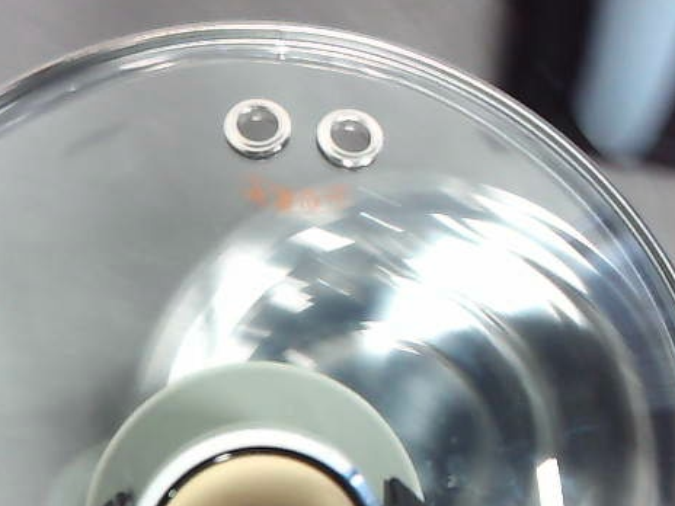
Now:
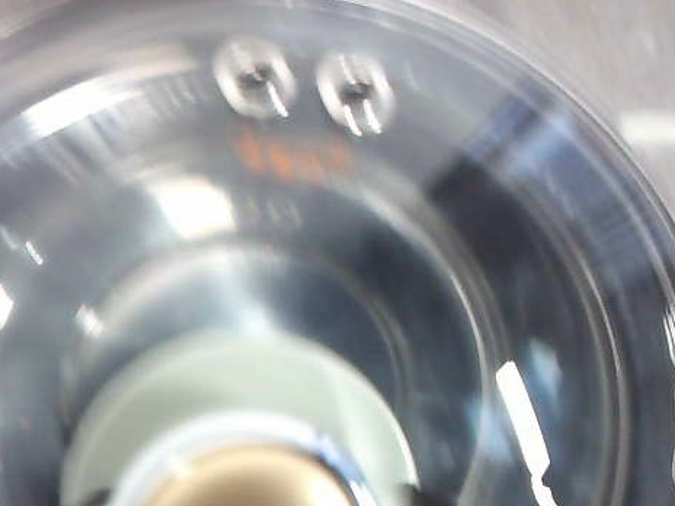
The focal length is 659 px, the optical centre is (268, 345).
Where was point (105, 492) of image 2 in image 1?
on the gripper
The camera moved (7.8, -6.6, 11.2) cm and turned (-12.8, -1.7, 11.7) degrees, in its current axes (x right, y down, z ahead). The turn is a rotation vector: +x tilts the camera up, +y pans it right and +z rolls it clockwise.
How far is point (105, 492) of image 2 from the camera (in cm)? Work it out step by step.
Same point in image 1: it moves with the camera, so can't triangulate
Depth by eye ≈ 12.0 cm
